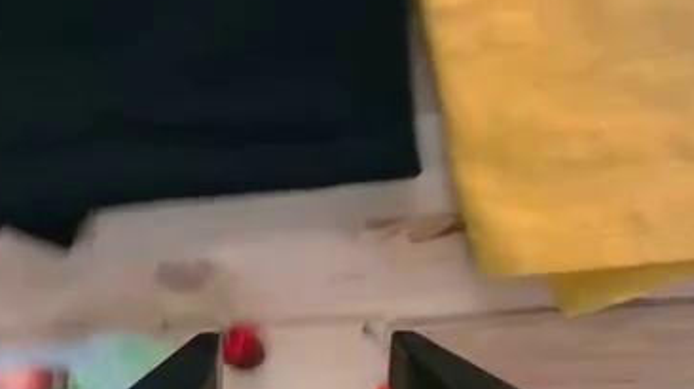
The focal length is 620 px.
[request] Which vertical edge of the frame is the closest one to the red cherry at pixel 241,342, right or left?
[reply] left
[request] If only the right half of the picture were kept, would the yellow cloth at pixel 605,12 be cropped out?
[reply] no
